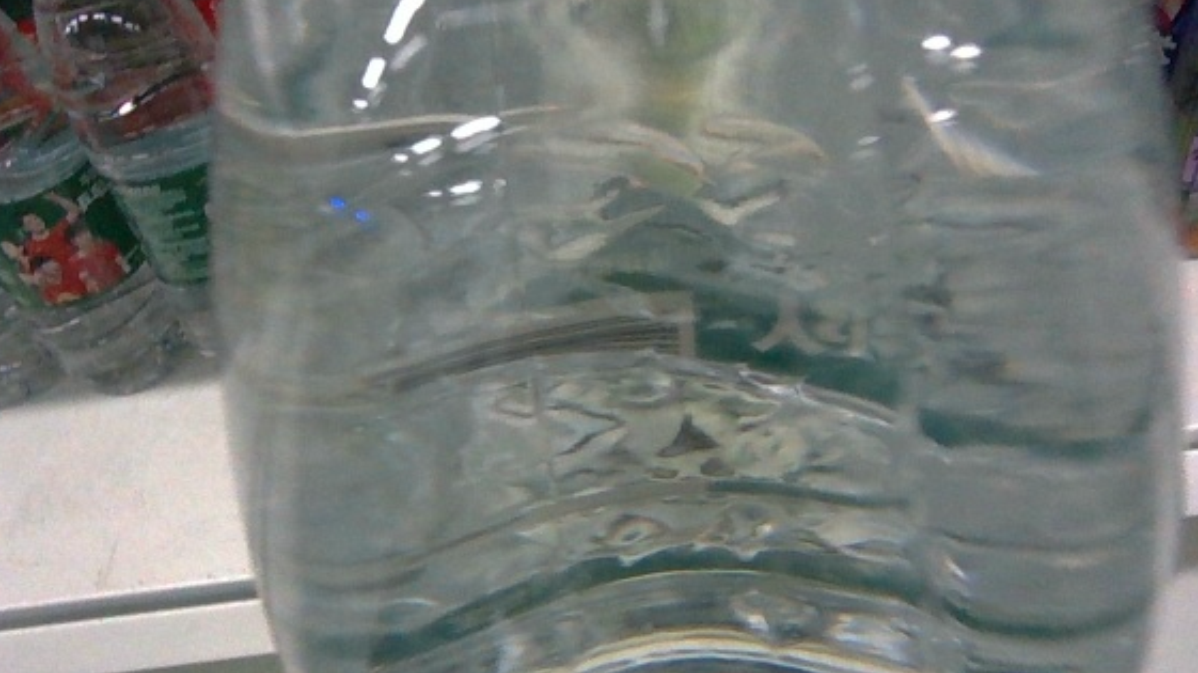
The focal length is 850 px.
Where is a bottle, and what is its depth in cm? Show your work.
Pixel: (124, 41)
Edges: (73, 123), (212, 58)
Apparent size = √((212 - 73)² + (123 - 58)²) = 153 px
Actual size ≈ 5.6 cm
Distance = focal length · actual size / apparent size = 850 · 5.6 / 153 = 31.1 cm
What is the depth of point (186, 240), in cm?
34.6
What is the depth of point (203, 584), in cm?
33.1
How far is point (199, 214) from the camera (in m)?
0.342
